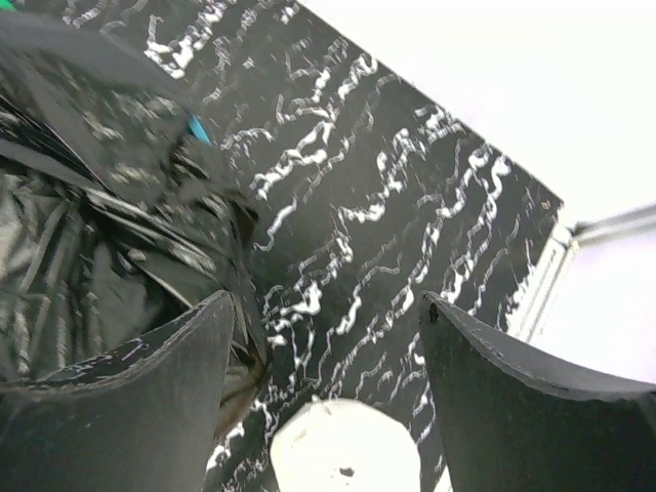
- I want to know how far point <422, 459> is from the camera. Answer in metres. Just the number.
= 0.499
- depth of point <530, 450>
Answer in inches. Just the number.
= 2.7
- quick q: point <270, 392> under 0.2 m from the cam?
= no
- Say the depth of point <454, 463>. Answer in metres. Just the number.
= 0.107
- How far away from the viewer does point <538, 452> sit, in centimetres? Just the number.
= 6.6
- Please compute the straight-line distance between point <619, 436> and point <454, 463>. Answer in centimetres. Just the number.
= 6.6
